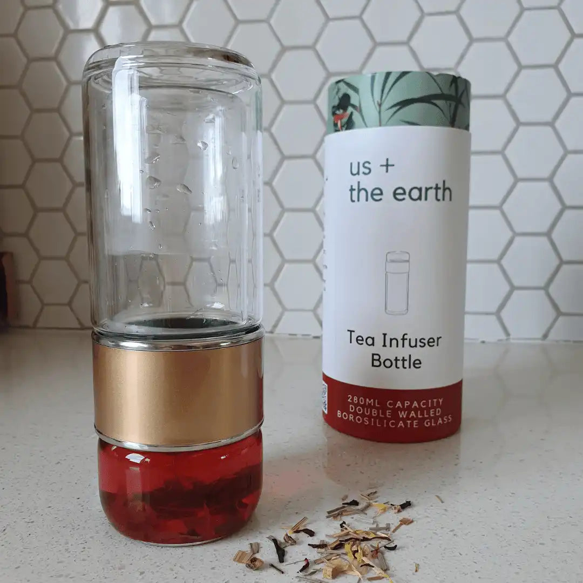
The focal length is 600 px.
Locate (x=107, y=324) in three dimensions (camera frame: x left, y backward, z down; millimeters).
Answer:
(108, -354, 19)

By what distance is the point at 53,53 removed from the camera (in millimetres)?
913

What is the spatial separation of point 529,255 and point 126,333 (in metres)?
0.68

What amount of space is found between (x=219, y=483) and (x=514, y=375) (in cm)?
48

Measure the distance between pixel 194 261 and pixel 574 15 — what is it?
0.69m

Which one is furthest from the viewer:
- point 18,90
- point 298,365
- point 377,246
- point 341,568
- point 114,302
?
point 18,90

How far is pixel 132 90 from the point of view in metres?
0.34

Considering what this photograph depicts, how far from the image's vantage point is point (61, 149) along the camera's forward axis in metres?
0.93

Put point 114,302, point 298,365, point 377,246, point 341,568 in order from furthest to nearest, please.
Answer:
point 298,365
point 377,246
point 114,302
point 341,568

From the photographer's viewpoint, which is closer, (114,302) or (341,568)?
(341,568)

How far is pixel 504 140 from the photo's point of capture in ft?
2.72

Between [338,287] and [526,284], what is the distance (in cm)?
47

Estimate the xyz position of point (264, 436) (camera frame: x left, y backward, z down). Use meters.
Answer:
(0.02, -0.51, 0.12)

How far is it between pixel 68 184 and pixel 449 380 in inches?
27.2

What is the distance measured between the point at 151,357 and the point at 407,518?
7.1 inches

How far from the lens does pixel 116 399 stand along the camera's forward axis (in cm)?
32

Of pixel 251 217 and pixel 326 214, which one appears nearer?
pixel 251 217

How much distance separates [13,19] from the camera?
3.00ft

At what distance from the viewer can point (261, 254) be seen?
415 mm

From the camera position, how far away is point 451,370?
487 millimetres

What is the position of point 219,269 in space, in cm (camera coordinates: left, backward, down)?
(5, -40, -1)

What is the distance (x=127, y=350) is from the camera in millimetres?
315

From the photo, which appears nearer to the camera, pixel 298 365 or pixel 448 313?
pixel 448 313
